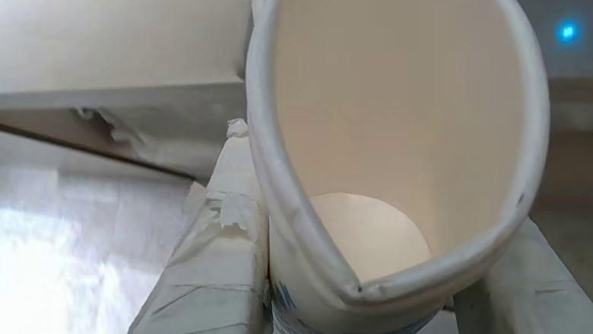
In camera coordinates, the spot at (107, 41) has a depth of 65 centimeters.
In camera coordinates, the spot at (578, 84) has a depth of 36 centimeters.
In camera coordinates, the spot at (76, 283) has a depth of 192 centimeters.
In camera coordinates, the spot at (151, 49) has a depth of 60 centimeters.
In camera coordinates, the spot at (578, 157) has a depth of 78 centimeters.
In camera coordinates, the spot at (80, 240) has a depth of 194 centimeters.
